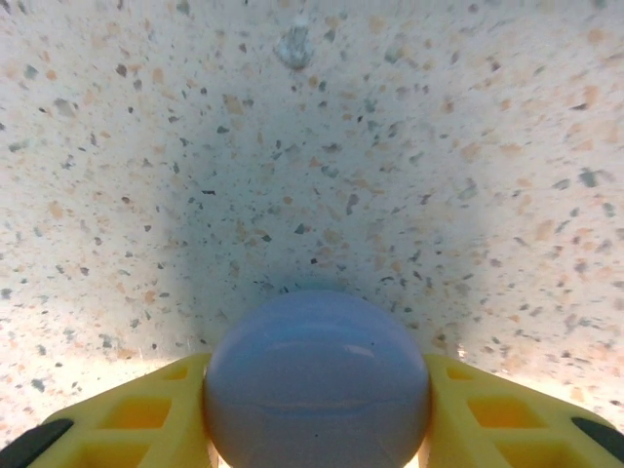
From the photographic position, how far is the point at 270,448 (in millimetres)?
76

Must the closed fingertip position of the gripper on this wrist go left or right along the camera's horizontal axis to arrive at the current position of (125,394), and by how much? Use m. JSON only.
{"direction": "left", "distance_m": 0.036}

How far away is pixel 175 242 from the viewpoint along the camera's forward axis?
96mm

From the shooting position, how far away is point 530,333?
97 mm

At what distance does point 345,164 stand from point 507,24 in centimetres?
4.4

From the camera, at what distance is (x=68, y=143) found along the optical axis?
3.59 inches

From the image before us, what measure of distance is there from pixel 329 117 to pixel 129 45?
48 millimetres

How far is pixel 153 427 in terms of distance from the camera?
0.068 meters

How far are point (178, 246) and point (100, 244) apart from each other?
21 millimetres

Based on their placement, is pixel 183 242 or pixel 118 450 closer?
pixel 118 450

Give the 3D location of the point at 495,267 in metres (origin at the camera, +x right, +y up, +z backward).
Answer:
(0.045, -0.007, -0.093)

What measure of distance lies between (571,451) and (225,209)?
0.261ft

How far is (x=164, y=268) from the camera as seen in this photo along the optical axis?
0.098 meters

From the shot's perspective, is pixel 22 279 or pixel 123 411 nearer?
pixel 123 411

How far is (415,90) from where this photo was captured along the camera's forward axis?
8.4 cm

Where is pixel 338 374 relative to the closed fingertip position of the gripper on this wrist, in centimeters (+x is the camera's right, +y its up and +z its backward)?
(0.3, 0.9, 2.1)

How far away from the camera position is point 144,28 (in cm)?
8.4

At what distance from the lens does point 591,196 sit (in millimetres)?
87

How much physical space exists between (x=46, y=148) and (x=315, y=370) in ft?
0.272

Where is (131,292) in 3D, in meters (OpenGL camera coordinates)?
(-0.048, -0.014, -0.100)

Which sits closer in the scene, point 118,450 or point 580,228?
point 118,450

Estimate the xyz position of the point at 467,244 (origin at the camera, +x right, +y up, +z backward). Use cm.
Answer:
(3.7, -0.2, -9.2)

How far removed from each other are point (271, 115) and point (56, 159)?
0.054 meters

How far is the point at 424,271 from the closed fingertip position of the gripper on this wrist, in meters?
0.037
